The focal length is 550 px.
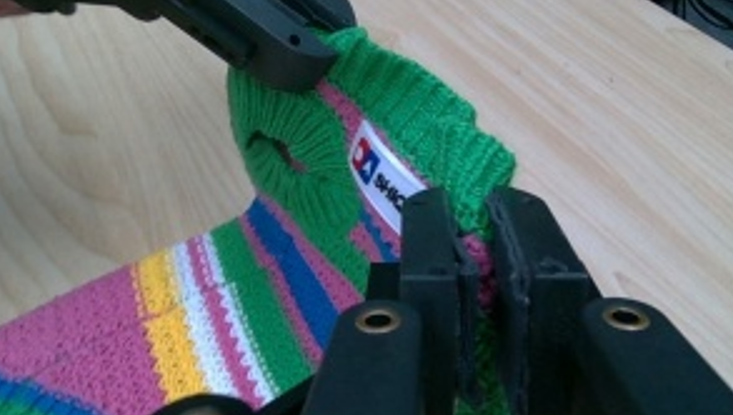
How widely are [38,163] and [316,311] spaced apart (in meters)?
0.177

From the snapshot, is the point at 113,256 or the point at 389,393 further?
the point at 113,256

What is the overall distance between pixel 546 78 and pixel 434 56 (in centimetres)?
6.7

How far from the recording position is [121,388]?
186 mm

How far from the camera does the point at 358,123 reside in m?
0.147

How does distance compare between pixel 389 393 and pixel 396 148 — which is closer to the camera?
pixel 389 393

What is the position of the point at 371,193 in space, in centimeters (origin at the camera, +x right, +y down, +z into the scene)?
(0.2, -0.3, 13.7)

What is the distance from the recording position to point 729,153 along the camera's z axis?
25.7 centimetres

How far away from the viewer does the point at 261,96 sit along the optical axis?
6.64 inches

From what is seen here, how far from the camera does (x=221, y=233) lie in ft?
0.741

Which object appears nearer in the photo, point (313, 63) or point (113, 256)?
point (313, 63)

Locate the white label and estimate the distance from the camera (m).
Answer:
(381, 181), 0.131 m

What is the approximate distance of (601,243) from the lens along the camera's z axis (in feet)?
0.750

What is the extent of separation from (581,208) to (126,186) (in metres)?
0.210

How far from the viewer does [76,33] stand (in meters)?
0.343

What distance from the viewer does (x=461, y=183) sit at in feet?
0.336

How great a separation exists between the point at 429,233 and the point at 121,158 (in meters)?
0.229

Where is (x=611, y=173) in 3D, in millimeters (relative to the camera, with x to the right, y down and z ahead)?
(119, -16, 253)
